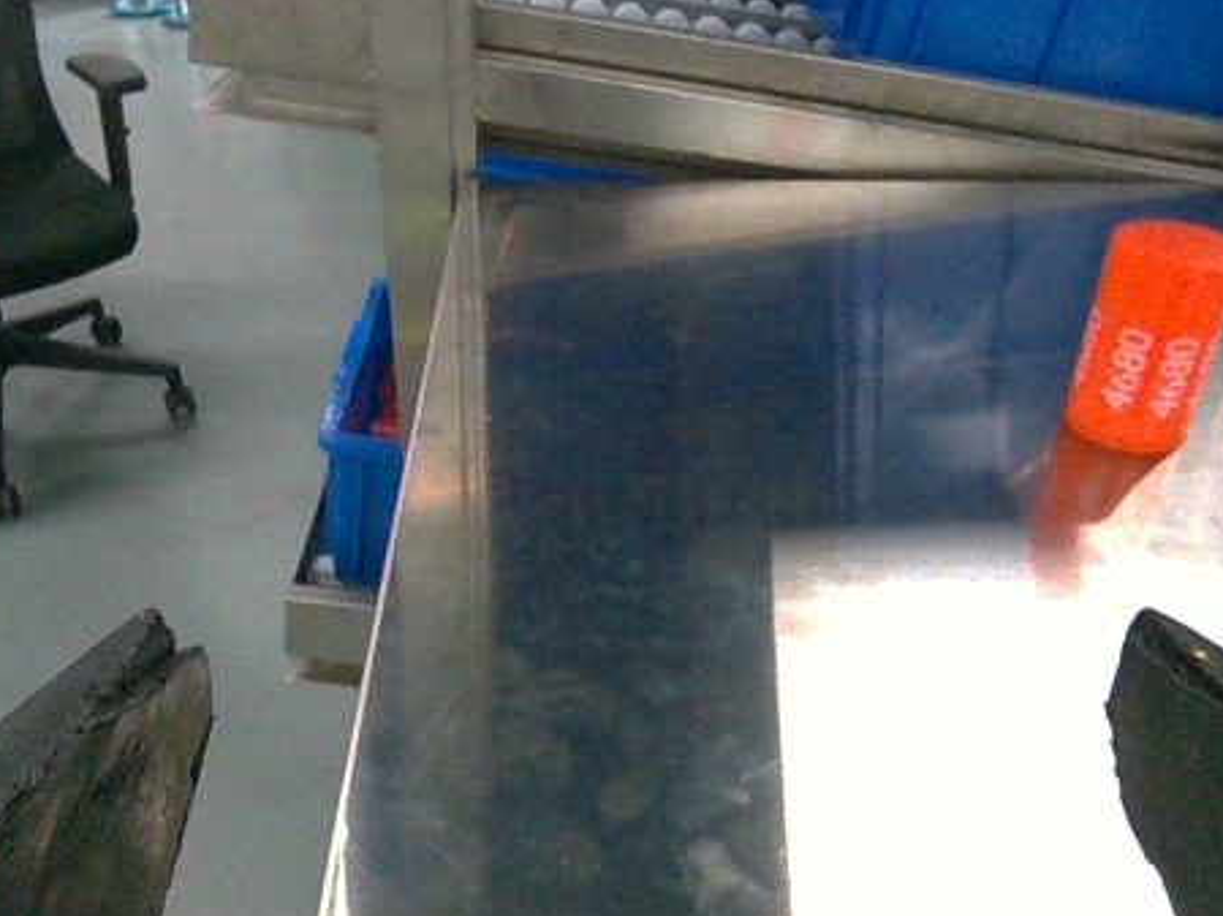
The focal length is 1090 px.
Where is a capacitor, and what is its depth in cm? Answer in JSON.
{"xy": [1153, 335], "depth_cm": 41.7}
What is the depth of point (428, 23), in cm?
68.3
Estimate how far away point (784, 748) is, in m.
0.306
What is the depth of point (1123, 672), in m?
0.100
